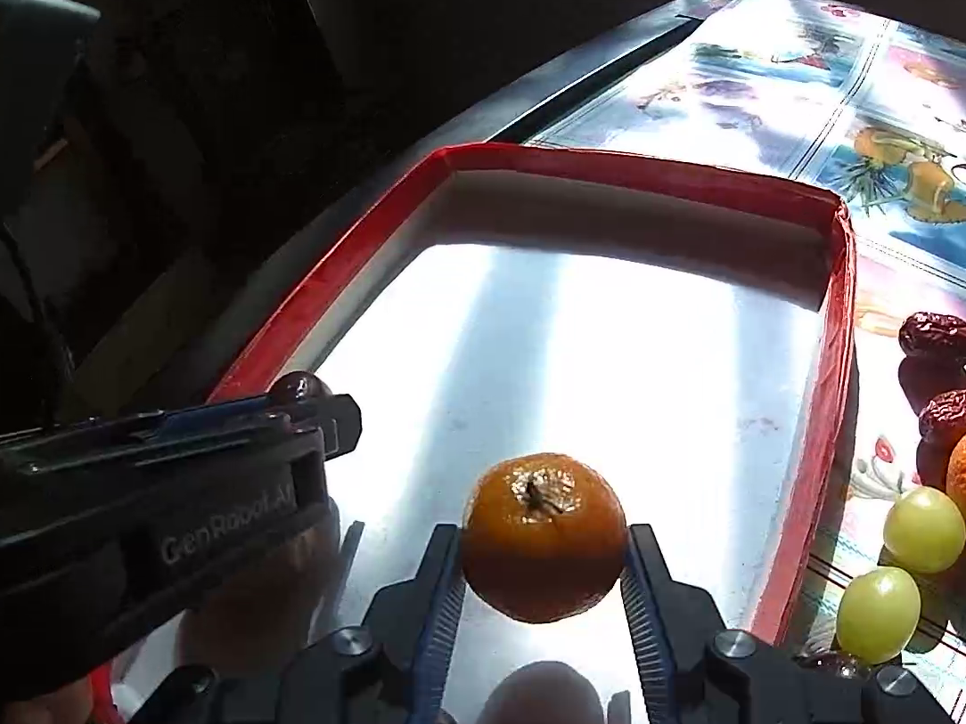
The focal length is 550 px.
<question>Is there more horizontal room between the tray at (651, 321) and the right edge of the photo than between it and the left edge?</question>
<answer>no</answer>
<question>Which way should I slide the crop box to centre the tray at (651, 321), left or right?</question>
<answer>right</answer>
